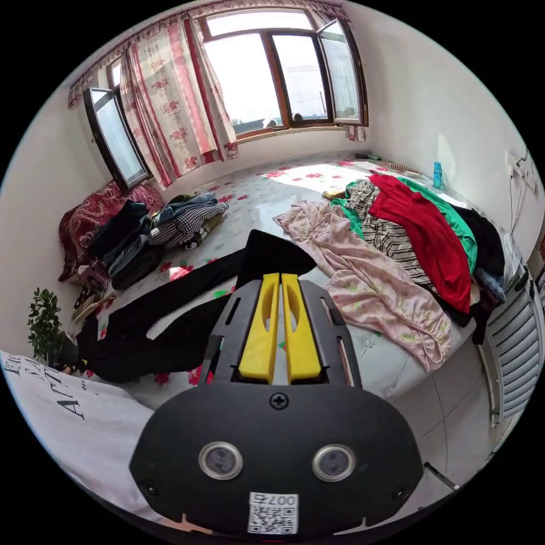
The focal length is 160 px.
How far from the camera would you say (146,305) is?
0.513 m

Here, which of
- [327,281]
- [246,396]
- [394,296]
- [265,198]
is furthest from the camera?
[265,198]

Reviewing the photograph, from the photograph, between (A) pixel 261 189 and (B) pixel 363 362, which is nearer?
(B) pixel 363 362

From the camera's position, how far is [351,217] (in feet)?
1.941

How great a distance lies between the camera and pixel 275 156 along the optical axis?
4.753 ft

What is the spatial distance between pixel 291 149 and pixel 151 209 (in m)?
1.655

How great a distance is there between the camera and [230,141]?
1.169 m

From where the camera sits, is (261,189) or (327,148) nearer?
(261,189)

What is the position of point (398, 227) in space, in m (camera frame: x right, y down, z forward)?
(0.420, -0.168, 0.422)

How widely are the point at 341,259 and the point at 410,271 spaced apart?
0.242 meters

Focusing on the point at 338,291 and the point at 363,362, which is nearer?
the point at 363,362

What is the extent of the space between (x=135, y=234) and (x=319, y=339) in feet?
3.176

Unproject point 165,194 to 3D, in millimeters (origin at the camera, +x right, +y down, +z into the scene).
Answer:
(-1267, -971, 1462)

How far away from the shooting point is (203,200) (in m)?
0.707

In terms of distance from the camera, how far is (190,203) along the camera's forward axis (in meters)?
0.638

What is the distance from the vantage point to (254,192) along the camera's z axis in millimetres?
1069

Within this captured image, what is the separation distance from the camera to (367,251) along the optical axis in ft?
1.506

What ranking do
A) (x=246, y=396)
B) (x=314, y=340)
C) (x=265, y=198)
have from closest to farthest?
(x=246, y=396) < (x=314, y=340) < (x=265, y=198)

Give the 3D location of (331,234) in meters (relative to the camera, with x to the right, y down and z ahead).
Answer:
(0.196, -0.146, 0.508)

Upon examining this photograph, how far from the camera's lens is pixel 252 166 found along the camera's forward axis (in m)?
1.489

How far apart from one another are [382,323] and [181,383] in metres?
0.558

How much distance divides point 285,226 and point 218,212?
1.314 feet

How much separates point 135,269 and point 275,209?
84.9 cm
